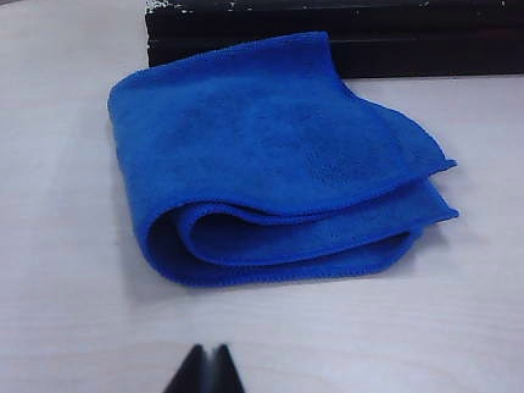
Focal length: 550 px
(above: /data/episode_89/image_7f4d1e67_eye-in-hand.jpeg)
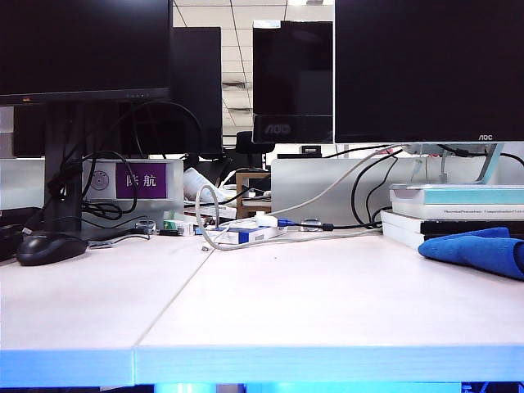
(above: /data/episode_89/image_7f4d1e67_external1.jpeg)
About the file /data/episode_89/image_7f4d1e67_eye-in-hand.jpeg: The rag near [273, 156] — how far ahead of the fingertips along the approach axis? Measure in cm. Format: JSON {"result_cm": 18.2}
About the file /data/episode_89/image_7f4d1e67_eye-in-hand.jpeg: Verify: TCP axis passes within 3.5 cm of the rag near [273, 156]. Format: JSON {"result": false}
